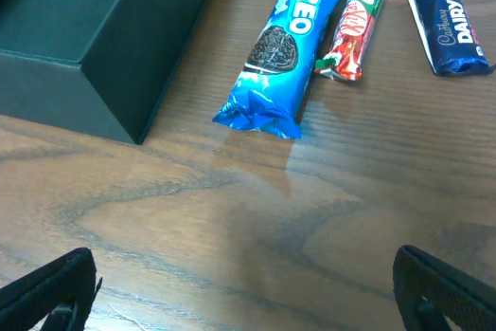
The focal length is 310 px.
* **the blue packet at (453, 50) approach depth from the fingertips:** 15.2 cm
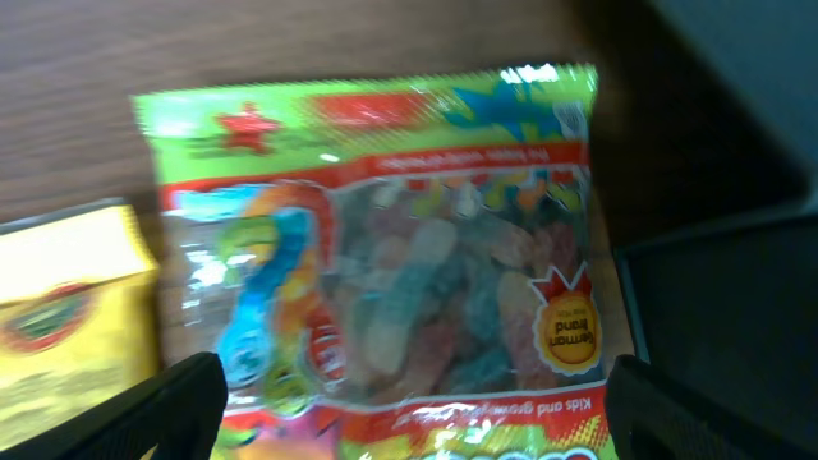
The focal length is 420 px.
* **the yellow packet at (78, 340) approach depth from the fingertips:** 3.1 cm
